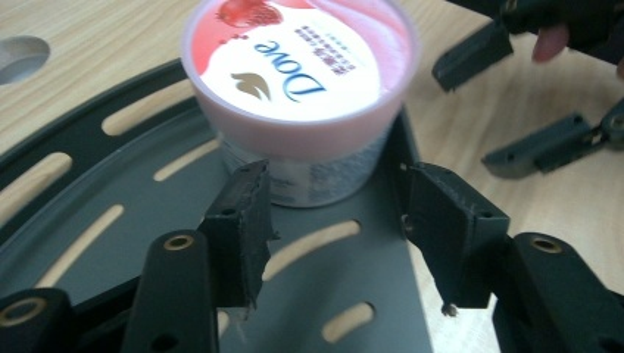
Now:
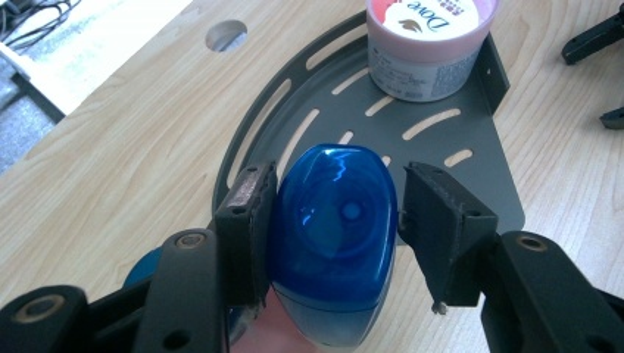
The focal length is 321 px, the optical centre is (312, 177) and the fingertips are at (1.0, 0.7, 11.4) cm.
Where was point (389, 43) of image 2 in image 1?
[217, 117]
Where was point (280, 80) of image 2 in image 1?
[37, 151]
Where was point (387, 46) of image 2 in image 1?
[216, 121]
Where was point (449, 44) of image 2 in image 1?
[324, 130]
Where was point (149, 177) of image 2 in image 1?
out of view
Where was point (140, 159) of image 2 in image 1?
out of view
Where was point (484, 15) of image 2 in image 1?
[390, 80]
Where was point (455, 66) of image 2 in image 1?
[343, 163]
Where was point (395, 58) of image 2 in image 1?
[233, 142]
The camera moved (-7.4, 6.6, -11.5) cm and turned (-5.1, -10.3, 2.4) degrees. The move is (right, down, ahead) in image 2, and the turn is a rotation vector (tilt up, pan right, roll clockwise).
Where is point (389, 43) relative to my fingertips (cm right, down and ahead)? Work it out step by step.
Match in image 1: (217, 117)
Lens distortion: small
Corrected for the turn = (217, 117) rotated by (5.1, 10.3, -2.4) degrees = (273, 92)
Disparity in x = 273 - 389 = -116 px
Pixels from centre = 273 - 312 = -39 px
Depth = (focal length * move right - pixels from centre * move ahead) / disparity = (321 * (-7.4) - (-39) * (-11.5)) / (-116) = (-2375.4 - 448.5) / (-116) = -2823.9 / (-116) = 24.3 cm
Right of the camera = (x - centre x) * depth / focal length = (389 - 312) * 24.3 / 321 = 5.8 cm
Down from the camera = (y - centre y) * depth / focal length = (43 - 177) * 24.3 / 321 = -10.1 cm
From the fingertips = (right, down, depth) - fingertips = (5.8, -10.1, 24.3) - (1.0, 0.7, 11.4) = (4.8, -10.8, 12.9) cm
Is that point where the fingertips would close? no
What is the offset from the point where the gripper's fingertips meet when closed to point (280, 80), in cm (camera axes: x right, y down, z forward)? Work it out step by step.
Match in image 1: (37, 151)
Lens distortion: small
Corrected for the turn = (37, 151) rotated by (5.1, 10.3, -2.4) degrees = (121, 136)
Disparity in x = 121 - 280 = -159 px
Pixels from centre = 121 - 312 = -191 px
Depth = (focal length * move right - pixels from centre * move ahead) / disparity = (321 * (-7.4) - (-191) * (-11.5)) / (-159) = (-2375.4 - 2196.5) / (-159) = -4571.9 / (-159) = 28.8 cm
Right of the camera = (x - centre x) * depth / focal length = (280 - 312) * 28.8 / 321 = -2.9 cm
Down from the camera = (y - centre y) * depth / focal length = (80 - 177) * 28.8 / 321 = -8.7 cm
From the fingertips = (right, down, depth) - fingertips = (-2.9, -8.7, 28.8) - (1.0, 0.7, 11.4) = (-3.9, -9.4, 17.4) cm
Is that point where the fingertips would close? no
